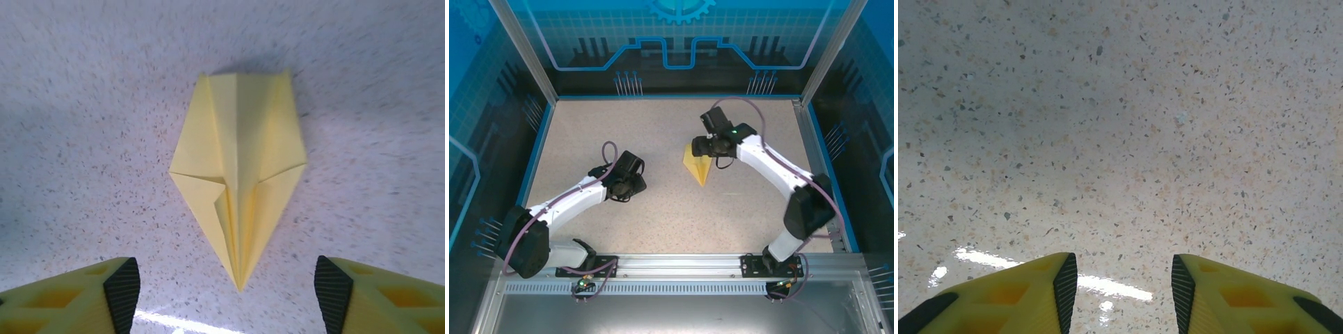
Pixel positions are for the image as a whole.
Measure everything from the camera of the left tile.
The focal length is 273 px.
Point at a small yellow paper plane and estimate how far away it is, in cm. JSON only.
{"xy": [238, 174], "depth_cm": 22.3}
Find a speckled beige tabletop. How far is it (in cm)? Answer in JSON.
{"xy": [83, 104], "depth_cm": 28.9}
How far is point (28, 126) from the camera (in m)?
0.298
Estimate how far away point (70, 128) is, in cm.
28.9
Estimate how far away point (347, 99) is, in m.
0.245
